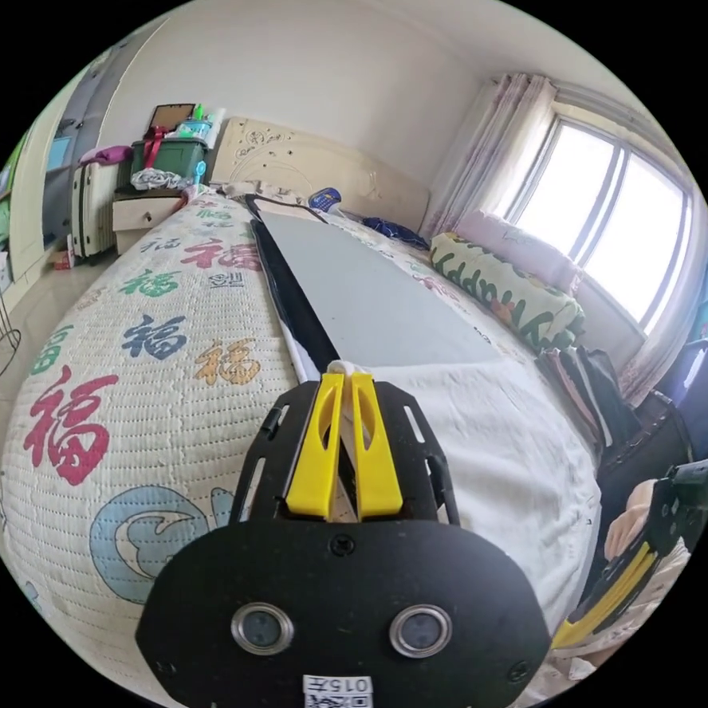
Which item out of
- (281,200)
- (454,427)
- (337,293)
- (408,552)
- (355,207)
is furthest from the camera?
(355,207)

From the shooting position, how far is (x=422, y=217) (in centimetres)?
229.7

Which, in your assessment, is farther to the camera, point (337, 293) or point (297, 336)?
point (337, 293)

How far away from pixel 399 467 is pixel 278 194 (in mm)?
1844

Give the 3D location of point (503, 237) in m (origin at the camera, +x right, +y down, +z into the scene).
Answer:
(0.937, -0.747, 1.118)

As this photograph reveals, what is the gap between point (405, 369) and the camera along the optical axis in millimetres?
311

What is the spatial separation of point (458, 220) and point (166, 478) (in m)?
2.421

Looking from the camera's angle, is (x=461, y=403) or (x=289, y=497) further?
(x=461, y=403)

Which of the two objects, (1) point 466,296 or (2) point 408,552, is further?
(1) point 466,296

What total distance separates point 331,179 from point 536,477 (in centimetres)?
235.2

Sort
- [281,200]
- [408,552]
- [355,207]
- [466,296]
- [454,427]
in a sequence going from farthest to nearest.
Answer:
[355,207], [281,200], [466,296], [454,427], [408,552]

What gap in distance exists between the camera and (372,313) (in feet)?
1.363

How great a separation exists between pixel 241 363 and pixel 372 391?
0.592ft

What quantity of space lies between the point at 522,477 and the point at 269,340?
1.180ft

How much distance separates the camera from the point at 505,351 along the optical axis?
0.640 metres

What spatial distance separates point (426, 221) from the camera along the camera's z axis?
7.269 ft

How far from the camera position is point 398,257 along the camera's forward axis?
1137 millimetres

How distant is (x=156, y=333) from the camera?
0.215m

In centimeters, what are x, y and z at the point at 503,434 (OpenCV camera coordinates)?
(19.7, 10.2, 24.2)

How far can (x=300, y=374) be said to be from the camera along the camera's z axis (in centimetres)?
24.0

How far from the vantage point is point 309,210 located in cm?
136.8

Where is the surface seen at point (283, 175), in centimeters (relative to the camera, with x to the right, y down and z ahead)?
(-58.5, -152.6, 150.4)

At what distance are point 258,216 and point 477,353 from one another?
1.038 m
